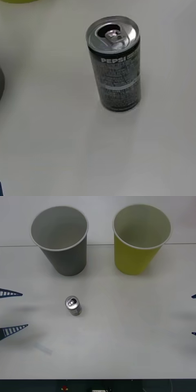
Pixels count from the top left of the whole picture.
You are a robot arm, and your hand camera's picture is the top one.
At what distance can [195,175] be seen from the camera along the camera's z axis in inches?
10.49

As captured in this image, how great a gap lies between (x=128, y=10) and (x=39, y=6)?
0.16 m

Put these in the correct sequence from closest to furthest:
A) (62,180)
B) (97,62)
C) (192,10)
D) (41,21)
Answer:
(97,62) → (62,180) → (192,10) → (41,21)

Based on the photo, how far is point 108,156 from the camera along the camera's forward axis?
293mm

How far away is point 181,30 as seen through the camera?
1.288ft

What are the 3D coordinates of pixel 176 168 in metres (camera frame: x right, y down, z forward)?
(0.084, 0.075, 0.274)

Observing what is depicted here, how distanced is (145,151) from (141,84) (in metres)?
0.09

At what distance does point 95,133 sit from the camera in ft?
1.02

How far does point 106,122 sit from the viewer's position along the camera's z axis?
0.32 meters

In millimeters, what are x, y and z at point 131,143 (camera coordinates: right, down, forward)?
(39, 52, 298)

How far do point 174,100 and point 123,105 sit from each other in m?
0.07

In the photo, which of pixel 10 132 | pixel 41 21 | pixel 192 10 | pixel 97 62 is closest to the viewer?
pixel 97 62

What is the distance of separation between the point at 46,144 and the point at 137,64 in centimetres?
14.2

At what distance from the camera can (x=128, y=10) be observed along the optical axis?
0.44 metres

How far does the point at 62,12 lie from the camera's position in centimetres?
45.9

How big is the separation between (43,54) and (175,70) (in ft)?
0.64

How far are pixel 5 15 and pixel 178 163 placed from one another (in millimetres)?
386

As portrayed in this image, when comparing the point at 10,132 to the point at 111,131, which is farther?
the point at 10,132

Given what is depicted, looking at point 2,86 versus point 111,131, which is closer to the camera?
point 111,131

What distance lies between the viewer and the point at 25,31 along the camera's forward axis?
0.44 meters

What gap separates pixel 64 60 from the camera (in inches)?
15.39

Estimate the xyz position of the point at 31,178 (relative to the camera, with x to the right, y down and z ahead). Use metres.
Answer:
(-0.074, 0.090, 0.291)

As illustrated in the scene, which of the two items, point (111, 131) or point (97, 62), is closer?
point (97, 62)
